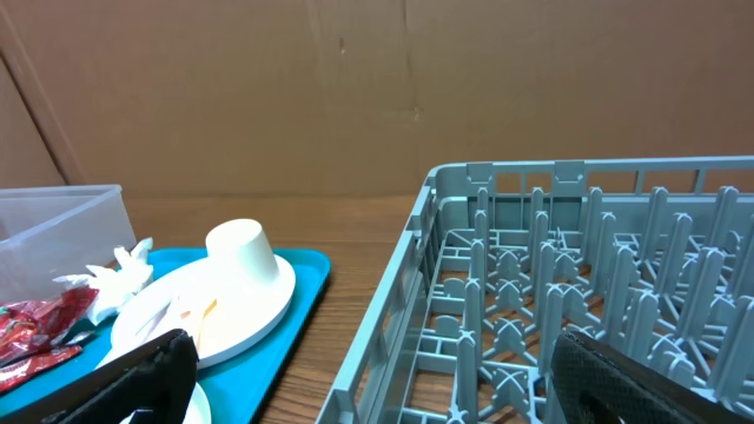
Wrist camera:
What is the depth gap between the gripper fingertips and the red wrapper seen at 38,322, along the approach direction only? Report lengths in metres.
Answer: roughly 0.221 m
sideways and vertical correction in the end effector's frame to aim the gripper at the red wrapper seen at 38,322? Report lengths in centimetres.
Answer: left: 33.4 cm, then down: 18.6 cm
